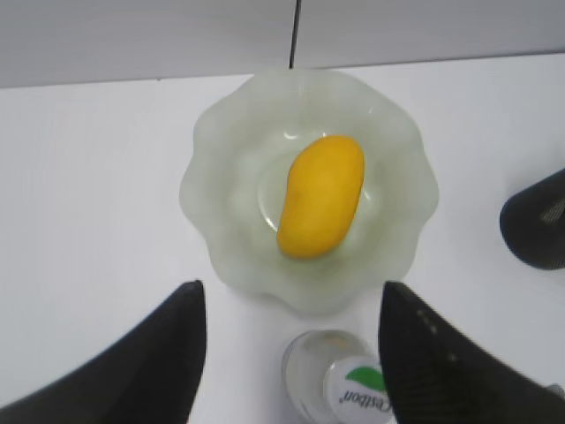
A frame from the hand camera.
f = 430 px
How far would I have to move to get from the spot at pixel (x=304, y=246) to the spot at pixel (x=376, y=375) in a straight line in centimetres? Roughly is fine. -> 15 centimeters
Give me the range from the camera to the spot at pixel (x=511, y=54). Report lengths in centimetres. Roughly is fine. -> 47 centimeters
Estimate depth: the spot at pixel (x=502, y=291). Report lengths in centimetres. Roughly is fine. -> 39 centimeters
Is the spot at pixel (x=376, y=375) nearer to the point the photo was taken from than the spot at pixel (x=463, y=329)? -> Yes
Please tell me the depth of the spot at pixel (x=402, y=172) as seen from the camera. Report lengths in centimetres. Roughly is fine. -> 38 centimeters
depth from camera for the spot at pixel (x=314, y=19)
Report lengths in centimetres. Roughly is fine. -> 38 centimeters
